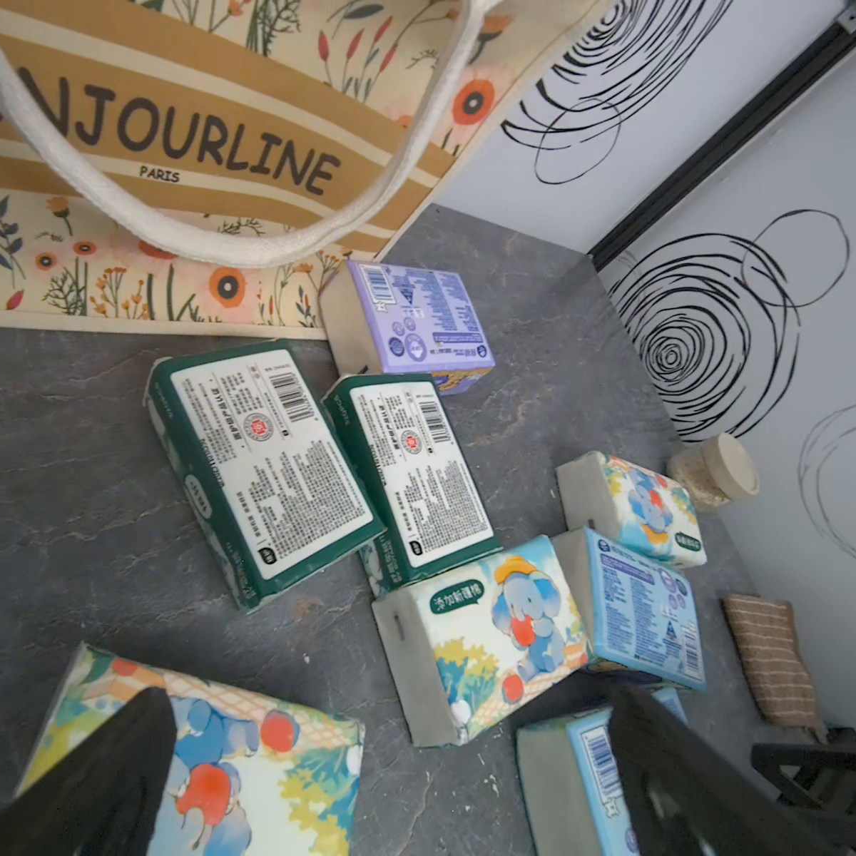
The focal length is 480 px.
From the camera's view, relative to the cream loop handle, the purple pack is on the right.
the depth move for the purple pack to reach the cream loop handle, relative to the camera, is closer
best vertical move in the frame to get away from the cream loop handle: down
